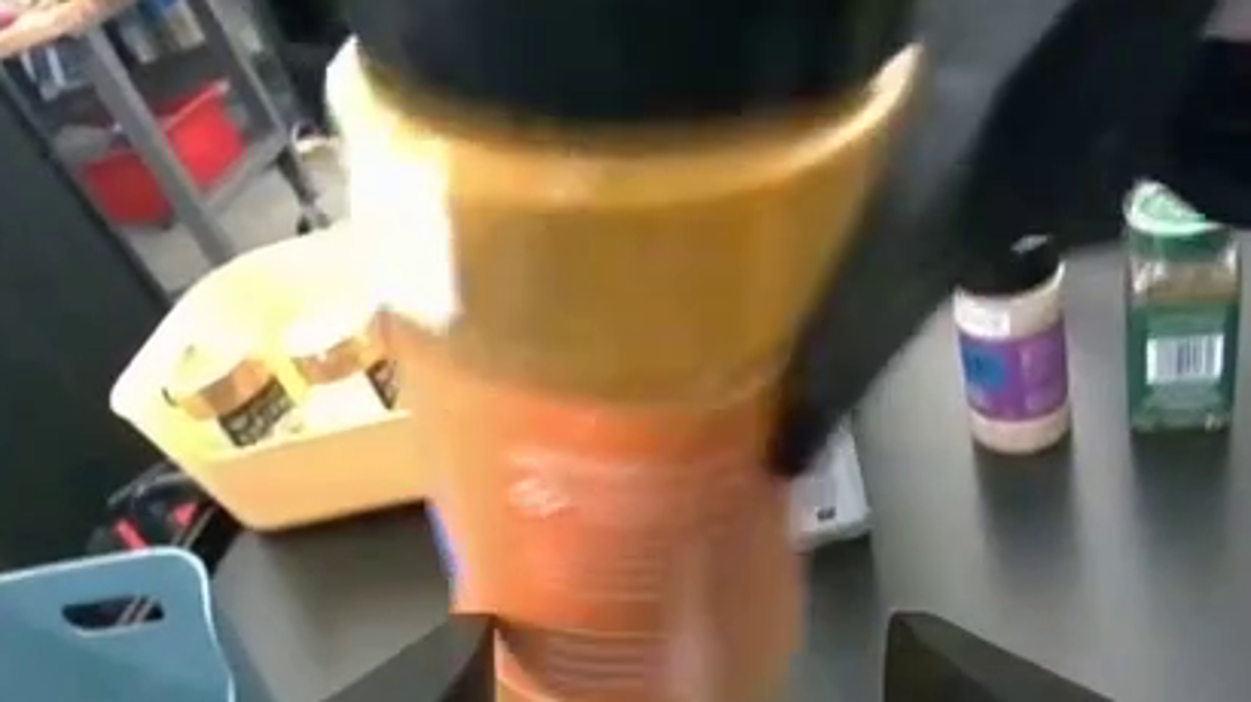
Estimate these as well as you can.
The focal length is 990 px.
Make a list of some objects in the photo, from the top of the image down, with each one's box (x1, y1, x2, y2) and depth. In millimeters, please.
red plastic bin: [79, 82, 244, 226], 3214 mm
yellow plastic bin: [110, 226, 424, 531], 589 mm
small jar: [284, 311, 391, 430], 569 mm
small jar: [162, 342, 296, 449], 596 mm

